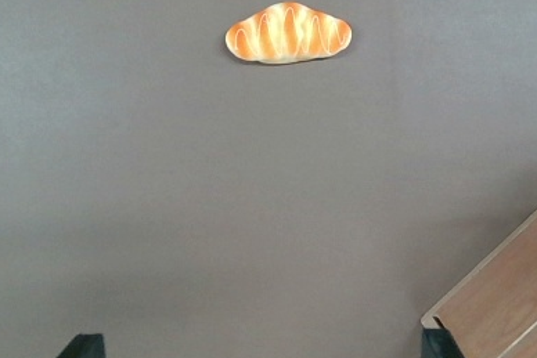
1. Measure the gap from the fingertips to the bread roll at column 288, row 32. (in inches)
17.1 in
